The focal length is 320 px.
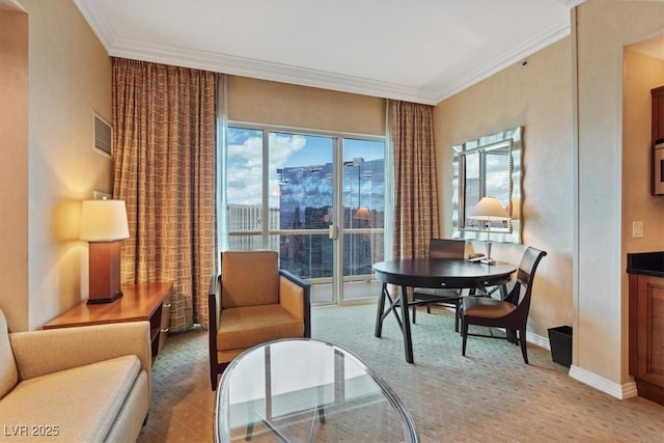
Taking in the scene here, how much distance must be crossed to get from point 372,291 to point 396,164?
1825mm

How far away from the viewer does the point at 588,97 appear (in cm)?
236

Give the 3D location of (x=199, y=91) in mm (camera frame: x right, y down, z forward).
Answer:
(-1441, -1413, 3506)

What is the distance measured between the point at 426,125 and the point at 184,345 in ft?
13.3

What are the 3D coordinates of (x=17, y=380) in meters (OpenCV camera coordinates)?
(-1.53, 0.77, 1.57)

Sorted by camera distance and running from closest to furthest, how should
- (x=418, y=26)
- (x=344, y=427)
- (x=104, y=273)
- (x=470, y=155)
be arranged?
1. (x=344, y=427)
2. (x=104, y=273)
3. (x=418, y=26)
4. (x=470, y=155)

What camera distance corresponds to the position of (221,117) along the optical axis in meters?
3.63

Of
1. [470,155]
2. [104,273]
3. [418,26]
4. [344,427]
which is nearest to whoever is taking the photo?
[344,427]

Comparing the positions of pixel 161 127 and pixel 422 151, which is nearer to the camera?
pixel 161 127

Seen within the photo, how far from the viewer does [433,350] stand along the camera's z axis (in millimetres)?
2967

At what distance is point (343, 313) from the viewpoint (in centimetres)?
407

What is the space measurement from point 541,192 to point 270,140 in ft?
9.96

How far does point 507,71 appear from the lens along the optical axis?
11.2 ft

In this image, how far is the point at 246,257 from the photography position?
112 inches

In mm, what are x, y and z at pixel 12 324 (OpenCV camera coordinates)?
(-1785, 575, 1801)

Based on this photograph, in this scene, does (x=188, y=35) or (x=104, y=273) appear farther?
(x=188, y=35)

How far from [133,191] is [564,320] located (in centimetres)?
423

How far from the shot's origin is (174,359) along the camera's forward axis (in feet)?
9.20

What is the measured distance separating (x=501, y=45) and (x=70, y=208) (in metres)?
4.06

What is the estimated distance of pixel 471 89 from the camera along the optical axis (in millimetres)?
3938

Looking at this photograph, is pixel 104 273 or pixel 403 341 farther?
pixel 403 341

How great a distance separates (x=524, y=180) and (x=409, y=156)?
5.07 feet

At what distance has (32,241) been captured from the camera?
187cm
